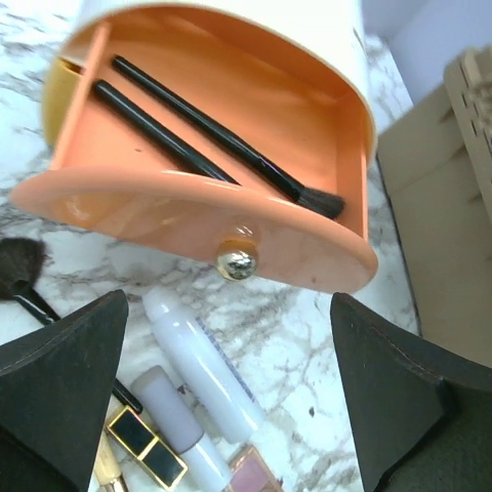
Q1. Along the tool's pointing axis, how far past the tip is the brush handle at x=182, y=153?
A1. 11.1 centimetres

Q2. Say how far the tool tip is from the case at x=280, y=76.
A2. 22.0 centimetres

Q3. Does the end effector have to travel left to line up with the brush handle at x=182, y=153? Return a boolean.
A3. true

